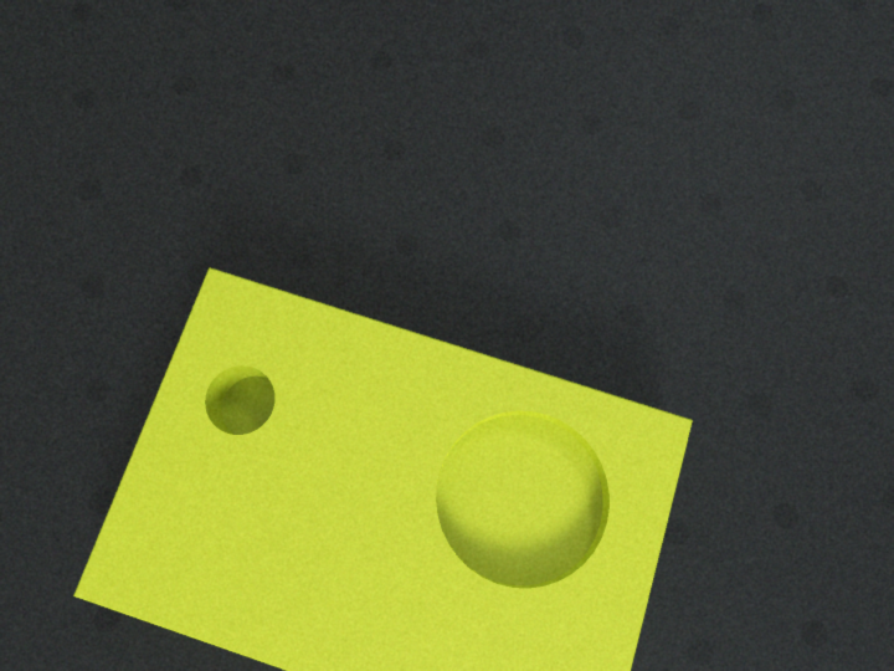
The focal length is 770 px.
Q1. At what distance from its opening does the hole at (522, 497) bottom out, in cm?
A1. 1.0

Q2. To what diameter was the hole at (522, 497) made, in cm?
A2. 5.2

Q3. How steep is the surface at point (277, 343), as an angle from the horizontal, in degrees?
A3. 0

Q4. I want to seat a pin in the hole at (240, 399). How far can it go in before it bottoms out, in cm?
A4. 1.8

